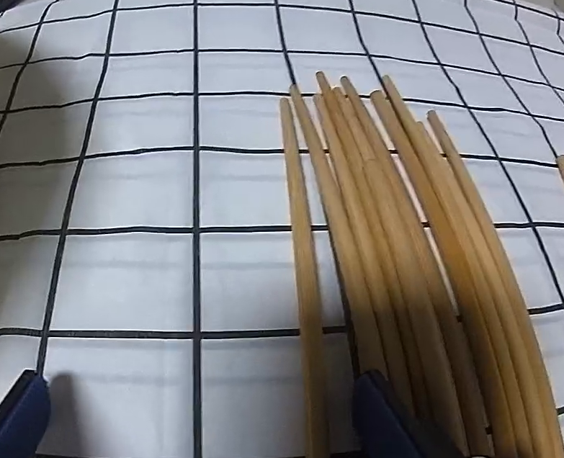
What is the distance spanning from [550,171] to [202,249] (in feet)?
0.587

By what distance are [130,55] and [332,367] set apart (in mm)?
182

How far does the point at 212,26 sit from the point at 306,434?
0.208 meters

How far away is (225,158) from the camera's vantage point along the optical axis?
0.562 feet

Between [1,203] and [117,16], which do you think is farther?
[117,16]

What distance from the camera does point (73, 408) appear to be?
0.349 feet

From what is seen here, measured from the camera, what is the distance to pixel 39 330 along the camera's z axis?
0.388 feet

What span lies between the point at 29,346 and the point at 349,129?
0.151 metres

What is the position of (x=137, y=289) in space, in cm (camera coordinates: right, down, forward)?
(-4.5, 1.9, 13.3)

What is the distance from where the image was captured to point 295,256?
0.484 feet

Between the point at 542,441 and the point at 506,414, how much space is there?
0.70 inches

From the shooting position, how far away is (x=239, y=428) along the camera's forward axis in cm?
11.1

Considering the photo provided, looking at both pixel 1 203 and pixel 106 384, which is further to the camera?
pixel 1 203

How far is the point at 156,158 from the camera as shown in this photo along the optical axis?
16.7 cm

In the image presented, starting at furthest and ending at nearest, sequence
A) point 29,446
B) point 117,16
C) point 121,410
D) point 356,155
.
point 117,16, point 356,155, point 121,410, point 29,446

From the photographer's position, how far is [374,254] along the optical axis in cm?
14.9

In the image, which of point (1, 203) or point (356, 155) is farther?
point (356, 155)

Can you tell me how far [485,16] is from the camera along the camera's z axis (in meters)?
0.270

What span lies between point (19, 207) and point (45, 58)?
0.106m

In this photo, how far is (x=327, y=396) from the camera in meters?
0.121

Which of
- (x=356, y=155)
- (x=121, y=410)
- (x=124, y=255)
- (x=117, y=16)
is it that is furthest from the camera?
(x=117, y=16)

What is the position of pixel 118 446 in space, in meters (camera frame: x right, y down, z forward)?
(-0.042, 0.059, 0.102)

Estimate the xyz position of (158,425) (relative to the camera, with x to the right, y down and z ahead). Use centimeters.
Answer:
(-3.2, 5.3, 10.8)
